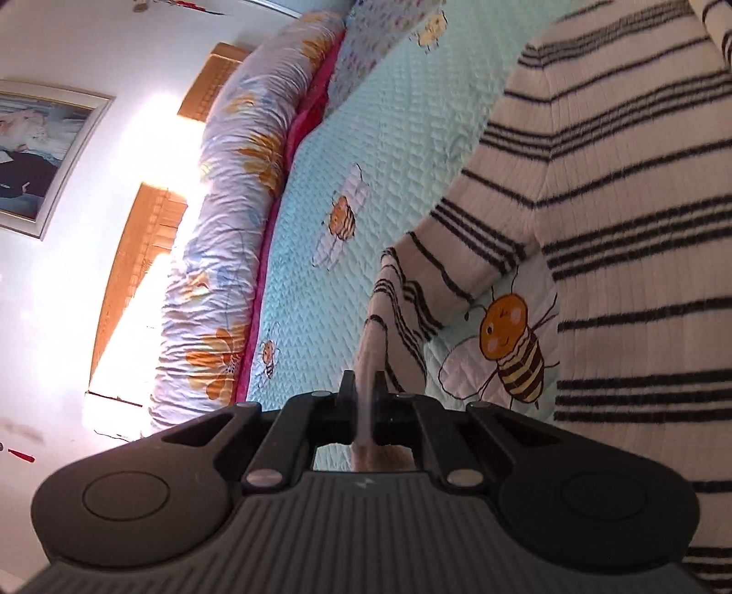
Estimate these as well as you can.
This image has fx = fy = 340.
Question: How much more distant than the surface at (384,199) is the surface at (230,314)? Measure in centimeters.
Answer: The depth of the surface at (230,314) minus the depth of the surface at (384,199) comes out to 27.6 centimeters.

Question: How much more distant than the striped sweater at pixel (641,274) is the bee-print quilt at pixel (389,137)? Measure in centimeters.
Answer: The depth of the bee-print quilt at pixel (389,137) minus the depth of the striped sweater at pixel (641,274) comes out to 33.4 centimeters.

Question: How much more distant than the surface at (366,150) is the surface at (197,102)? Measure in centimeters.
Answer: The depth of the surface at (197,102) minus the depth of the surface at (366,150) comes out to 58.9 centimeters.

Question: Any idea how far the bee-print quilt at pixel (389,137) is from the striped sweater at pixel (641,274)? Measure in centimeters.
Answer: The actual distance between the bee-print quilt at pixel (389,137) and the striped sweater at pixel (641,274) is close to 42.4 centimeters.

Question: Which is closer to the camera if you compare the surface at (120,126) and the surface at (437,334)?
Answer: In this photo, of the surface at (120,126) and the surface at (437,334), the one closer to the camera is the surface at (437,334).

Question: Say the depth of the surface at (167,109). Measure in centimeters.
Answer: The z-distance from the camera to the surface at (167,109) is 117.3 centimeters.

